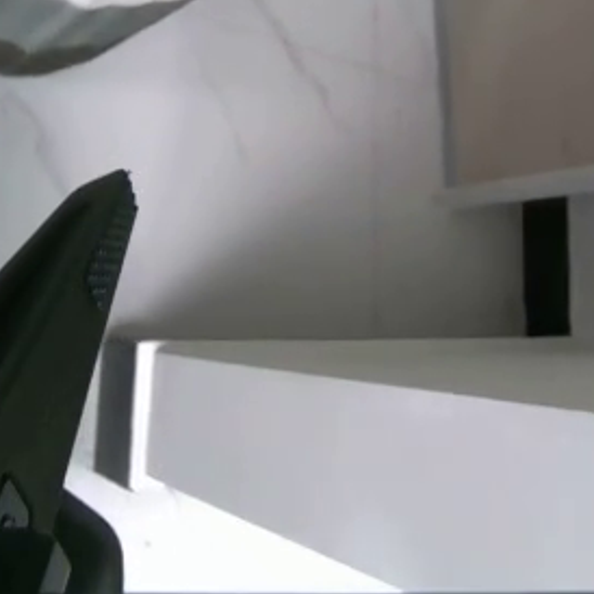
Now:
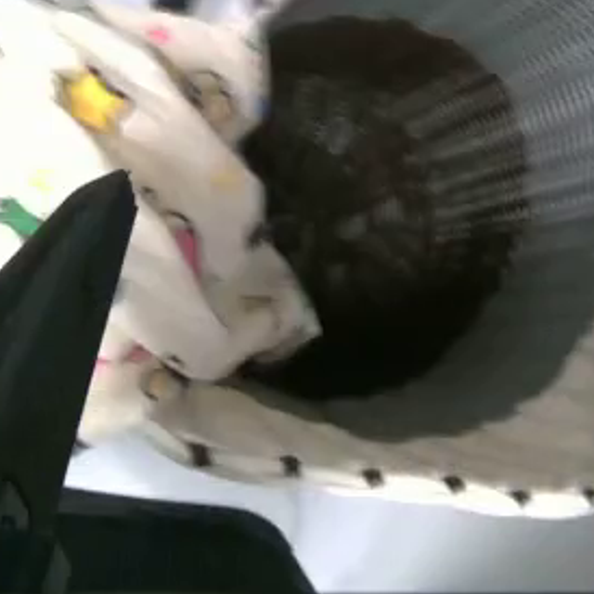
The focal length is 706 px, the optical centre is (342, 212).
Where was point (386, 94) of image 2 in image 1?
out of view
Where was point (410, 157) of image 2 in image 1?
out of view
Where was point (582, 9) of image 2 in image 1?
out of view
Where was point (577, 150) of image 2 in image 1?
out of view
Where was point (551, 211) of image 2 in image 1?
out of view
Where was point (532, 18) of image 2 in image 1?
out of view
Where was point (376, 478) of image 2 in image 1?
out of view
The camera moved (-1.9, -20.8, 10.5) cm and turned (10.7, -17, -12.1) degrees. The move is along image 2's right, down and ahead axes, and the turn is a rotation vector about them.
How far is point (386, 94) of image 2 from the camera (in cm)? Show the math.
Same point in image 1: out of view, so can't triangulate
Estimated depth ~ 75.3 cm
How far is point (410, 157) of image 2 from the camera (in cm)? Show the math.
Same point in image 1: out of view, so can't triangulate
Estimated depth ~ 79.4 cm
